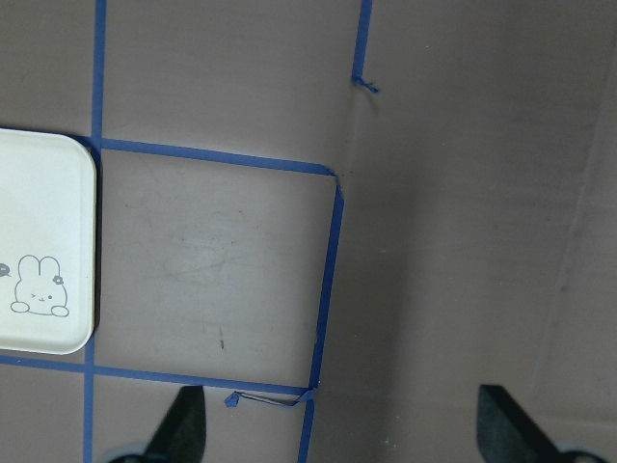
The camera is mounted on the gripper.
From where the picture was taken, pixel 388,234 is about 18 inches away.
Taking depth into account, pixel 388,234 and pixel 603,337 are 10 inches apart.
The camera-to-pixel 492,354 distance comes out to 19 inches.
